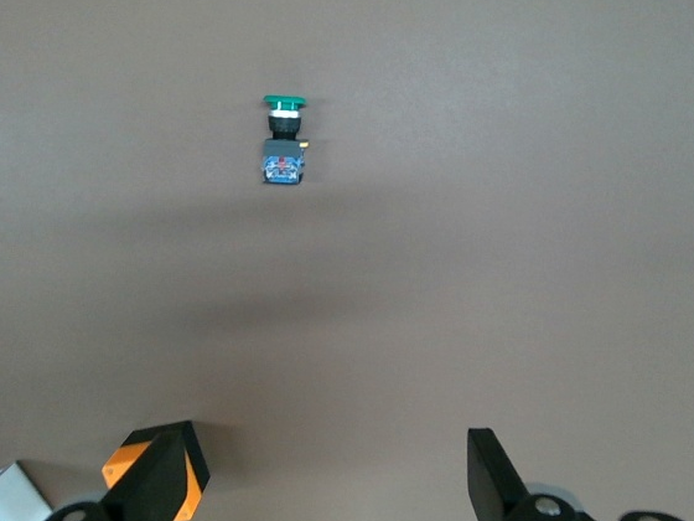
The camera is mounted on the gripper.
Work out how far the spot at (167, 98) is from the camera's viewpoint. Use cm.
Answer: 45.5 cm
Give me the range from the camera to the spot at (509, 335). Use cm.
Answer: 49.8 cm
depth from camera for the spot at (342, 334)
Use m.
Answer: 0.503 m
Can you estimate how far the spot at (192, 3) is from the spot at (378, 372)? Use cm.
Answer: 40.0 cm
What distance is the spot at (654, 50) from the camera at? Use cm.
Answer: 43.0 cm
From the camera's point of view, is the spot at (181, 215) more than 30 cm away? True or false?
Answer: true
